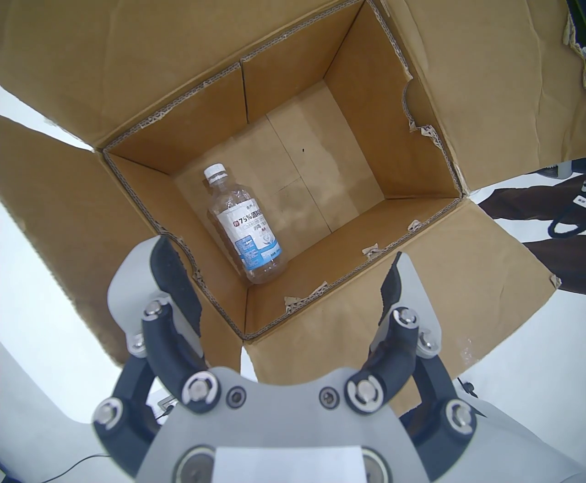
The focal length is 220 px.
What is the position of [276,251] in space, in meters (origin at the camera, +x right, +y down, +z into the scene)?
(-0.013, 0.011, 0.323)

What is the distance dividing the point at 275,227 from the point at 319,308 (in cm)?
18.0

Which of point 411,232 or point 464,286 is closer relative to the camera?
point 464,286

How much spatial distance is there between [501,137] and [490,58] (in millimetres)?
73

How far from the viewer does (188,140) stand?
0.856 ft

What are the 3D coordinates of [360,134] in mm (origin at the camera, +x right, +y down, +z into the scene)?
(119, -176, 344)

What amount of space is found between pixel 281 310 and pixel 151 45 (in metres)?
0.254

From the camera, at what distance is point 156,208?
0.219m

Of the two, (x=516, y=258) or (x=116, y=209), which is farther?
(x=516, y=258)

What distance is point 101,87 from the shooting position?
14.8 cm

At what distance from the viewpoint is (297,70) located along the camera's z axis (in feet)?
0.870

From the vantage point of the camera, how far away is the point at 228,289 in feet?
0.897

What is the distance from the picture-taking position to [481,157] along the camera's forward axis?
8.45 inches

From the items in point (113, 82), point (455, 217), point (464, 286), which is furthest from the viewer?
point (455, 217)

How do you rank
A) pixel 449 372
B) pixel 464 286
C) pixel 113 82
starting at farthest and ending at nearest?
1. pixel 464 286
2. pixel 449 372
3. pixel 113 82

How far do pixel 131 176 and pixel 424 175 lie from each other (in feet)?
1.092

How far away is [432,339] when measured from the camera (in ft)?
0.263

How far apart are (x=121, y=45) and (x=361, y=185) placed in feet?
1.131

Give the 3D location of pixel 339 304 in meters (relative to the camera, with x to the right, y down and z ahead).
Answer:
(0.055, 0.063, 0.224)

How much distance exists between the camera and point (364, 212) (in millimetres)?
383

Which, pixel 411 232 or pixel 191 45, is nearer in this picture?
pixel 191 45

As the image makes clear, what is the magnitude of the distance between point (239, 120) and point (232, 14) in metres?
0.144

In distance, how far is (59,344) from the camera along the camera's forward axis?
0.352 m
